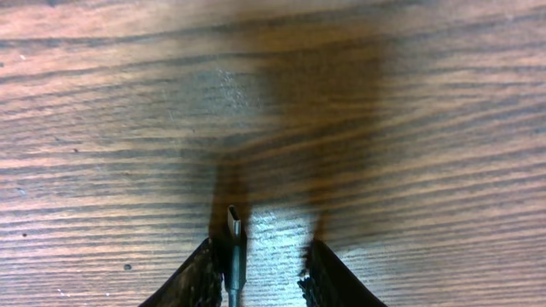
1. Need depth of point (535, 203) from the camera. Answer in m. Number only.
0.084
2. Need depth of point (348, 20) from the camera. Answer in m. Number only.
0.068
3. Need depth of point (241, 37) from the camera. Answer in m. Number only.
0.071
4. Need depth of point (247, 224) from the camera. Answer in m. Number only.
0.094
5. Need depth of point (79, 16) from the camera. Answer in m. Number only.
0.072
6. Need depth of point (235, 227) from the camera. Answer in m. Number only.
0.092
